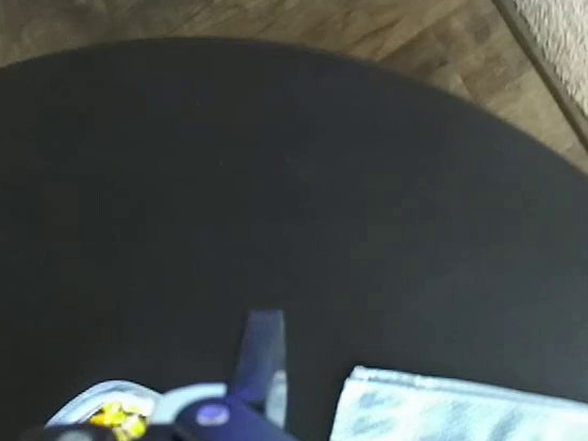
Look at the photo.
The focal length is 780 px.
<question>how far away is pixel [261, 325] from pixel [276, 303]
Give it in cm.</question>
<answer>They're about 48.6 centimetres apart.</answer>
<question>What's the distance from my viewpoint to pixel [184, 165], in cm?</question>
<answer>62.9 centimetres from the camera.</answer>
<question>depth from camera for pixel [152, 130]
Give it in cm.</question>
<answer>It's 62.8 centimetres away.</answer>
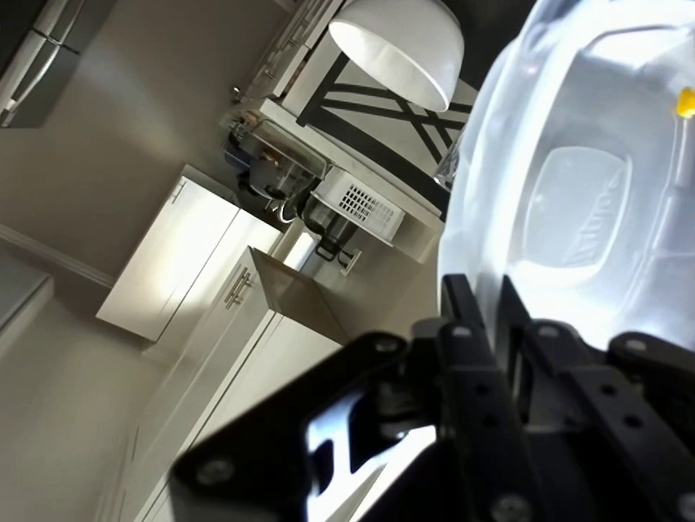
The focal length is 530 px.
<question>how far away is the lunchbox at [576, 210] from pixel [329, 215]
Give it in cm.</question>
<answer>They're about 173.0 centimetres apart.</answer>
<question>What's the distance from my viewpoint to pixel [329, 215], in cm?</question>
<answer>191.9 centimetres from the camera.</answer>
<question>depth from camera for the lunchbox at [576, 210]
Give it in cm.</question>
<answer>It's 20.1 centimetres away.</answer>
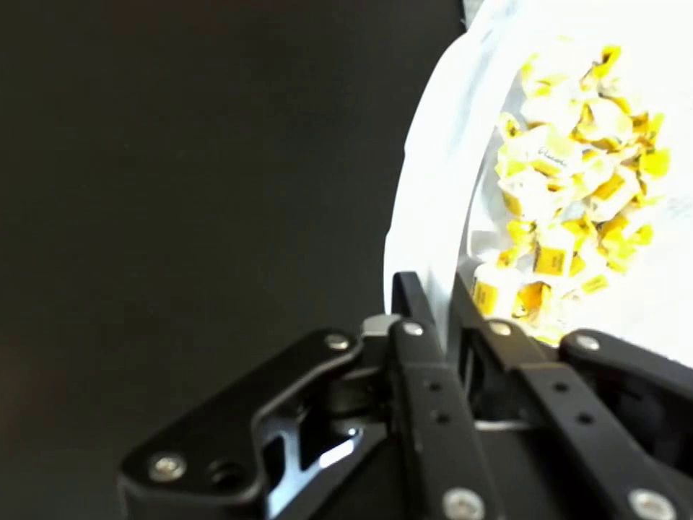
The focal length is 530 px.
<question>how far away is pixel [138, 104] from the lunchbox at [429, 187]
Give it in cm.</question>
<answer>They're about 17.9 centimetres apart.</answer>
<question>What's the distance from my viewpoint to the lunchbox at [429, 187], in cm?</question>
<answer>15.2 centimetres from the camera.</answer>
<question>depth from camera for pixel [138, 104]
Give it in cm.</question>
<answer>It's 26.3 centimetres away.</answer>
